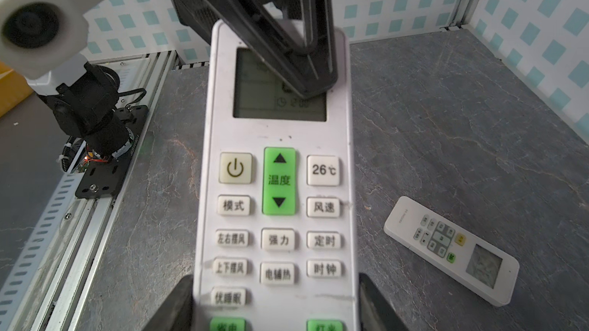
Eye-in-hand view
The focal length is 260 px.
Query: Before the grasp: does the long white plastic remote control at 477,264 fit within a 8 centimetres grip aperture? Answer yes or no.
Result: Yes
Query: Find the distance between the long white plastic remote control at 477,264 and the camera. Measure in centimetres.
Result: 28.4 centimetres
